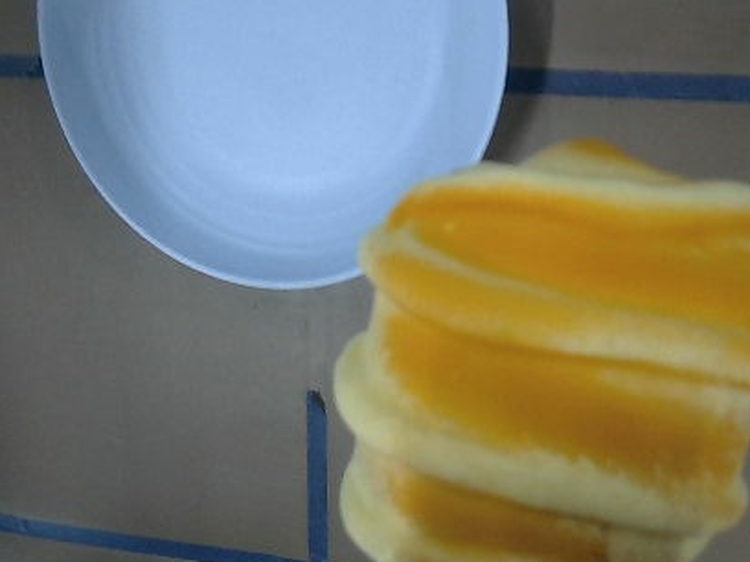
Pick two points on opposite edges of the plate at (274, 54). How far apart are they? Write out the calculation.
True size ≈ 18.0 cm
Opposite edges: (48, 84), (502, 84)
Size in the image = 502 − 48 = 454 px
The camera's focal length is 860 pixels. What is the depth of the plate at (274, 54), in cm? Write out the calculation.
Depth = focal length × true size / size in the image = 860 × 18.0 / 454 = 34.1 cm
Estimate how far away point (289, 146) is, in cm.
35.3
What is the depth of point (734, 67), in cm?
30.9
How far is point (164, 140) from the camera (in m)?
0.36
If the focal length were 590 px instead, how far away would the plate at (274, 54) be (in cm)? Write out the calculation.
Depth = focal length × true size / size in the image = 590 × 18.0 / 454 = 23.4 cm
